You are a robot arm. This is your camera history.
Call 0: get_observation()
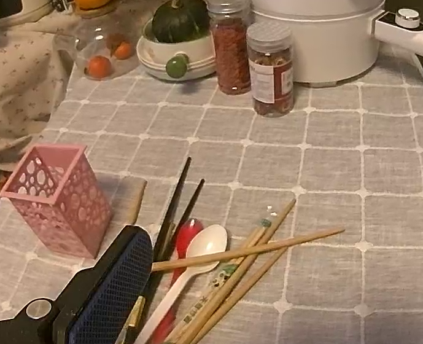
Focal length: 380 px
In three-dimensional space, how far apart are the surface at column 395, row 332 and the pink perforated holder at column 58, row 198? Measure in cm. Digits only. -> 31.6
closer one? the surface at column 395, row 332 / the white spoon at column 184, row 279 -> surface at column 395, row 332
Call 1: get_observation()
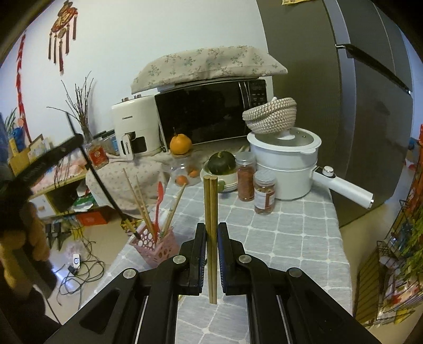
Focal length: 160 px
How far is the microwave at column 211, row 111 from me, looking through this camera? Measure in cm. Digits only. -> 59.1
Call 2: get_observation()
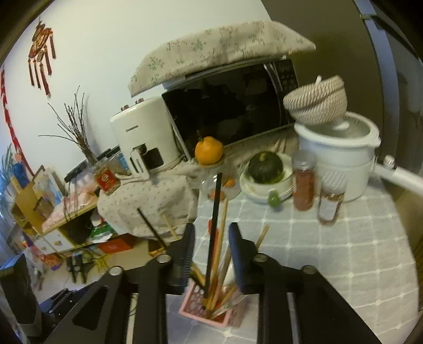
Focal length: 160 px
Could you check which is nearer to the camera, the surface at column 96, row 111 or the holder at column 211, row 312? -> holder at column 211, row 312
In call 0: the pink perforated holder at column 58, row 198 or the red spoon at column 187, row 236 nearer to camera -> pink perforated holder
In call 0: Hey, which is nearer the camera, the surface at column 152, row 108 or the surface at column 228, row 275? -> surface at column 228, row 275
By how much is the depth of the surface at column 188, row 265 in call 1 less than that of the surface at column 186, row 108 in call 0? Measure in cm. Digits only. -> 47.0
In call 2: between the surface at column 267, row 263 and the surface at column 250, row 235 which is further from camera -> surface at column 250, row 235
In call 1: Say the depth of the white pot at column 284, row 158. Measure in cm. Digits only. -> 38.9
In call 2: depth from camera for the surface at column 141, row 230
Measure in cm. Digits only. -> 66.6
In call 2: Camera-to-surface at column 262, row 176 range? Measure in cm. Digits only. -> 41.0
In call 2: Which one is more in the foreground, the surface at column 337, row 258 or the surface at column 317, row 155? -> surface at column 337, row 258
